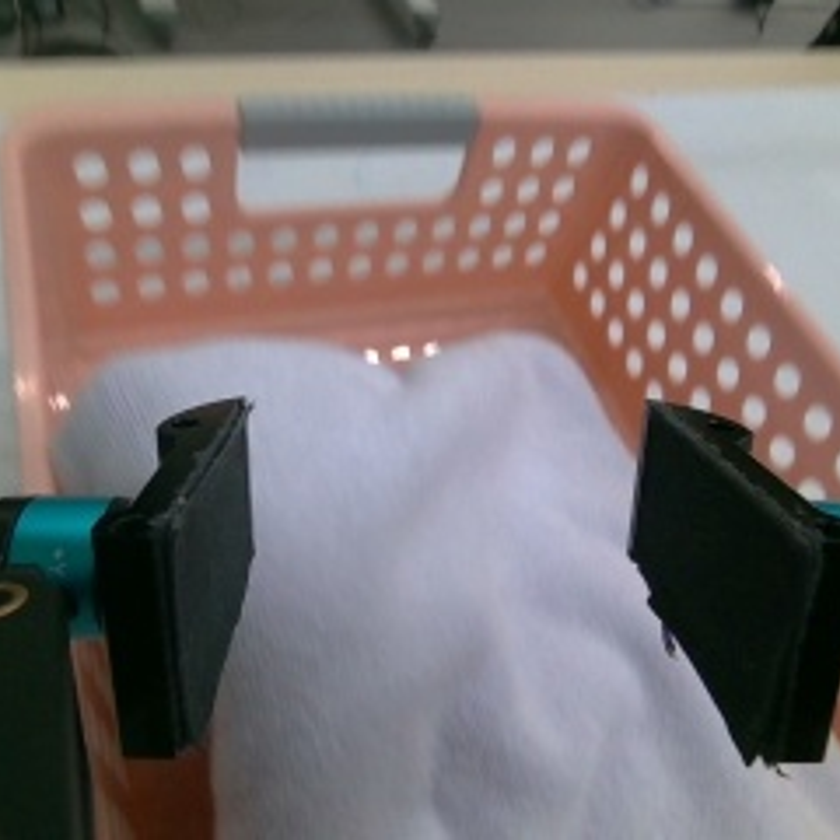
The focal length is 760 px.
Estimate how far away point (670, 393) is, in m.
0.26
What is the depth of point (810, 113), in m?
0.48
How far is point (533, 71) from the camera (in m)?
0.47
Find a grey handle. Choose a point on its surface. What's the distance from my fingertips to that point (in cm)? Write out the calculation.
Where the fingertips would meet: pixel (441, 462), depth ≈ 11.2 cm
Grey handle: pixel (358, 120), depth ≈ 23.5 cm
Ahead = object depth - fingertip depth = 23.5 - 11.2 = 12.3 cm
Right of the fingertips ≈ -1.4 cm
Down from the fingertips ≈ -9.9 cm
Total distance = √(ahead² + right² + down²) = √(12.3² + (-1.4)² + (-9.9)²) = 15.9 cm
